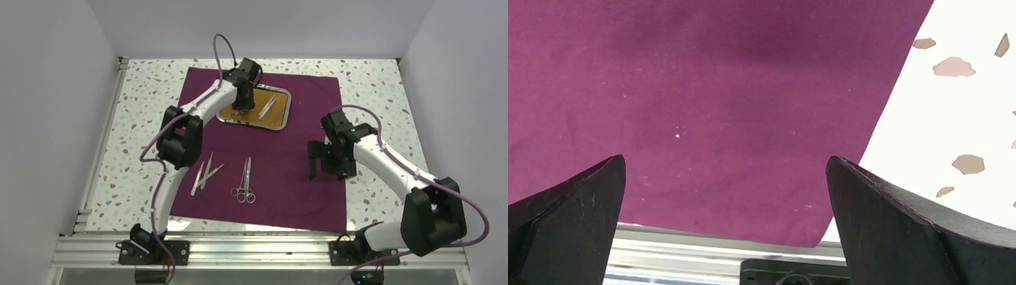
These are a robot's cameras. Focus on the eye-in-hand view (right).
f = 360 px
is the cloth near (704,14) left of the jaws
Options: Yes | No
Yes
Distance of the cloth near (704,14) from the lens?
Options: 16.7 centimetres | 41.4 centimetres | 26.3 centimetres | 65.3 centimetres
16.7 centimetres
